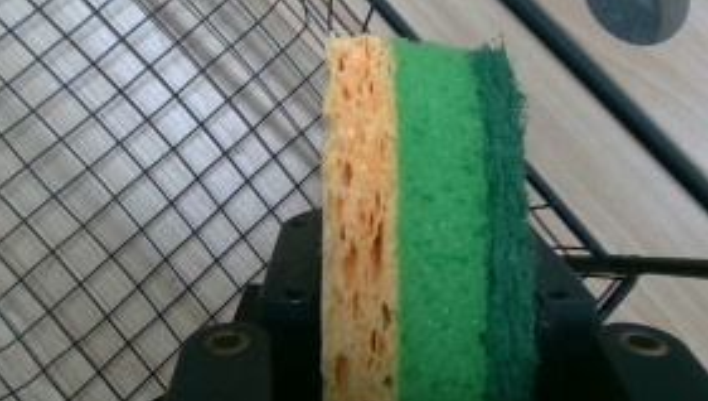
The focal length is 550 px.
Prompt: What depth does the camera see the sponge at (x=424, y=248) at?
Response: I'd say 6.7 cm.

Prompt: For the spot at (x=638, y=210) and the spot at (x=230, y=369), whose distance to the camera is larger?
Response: It would be the spot at (x=638, y=210).

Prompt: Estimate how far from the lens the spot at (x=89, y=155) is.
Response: 18.4 cm or so.

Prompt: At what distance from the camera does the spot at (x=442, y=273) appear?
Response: Depth: 6.6 cm.

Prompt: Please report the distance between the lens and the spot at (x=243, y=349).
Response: Somewhere near 7.1 cm.

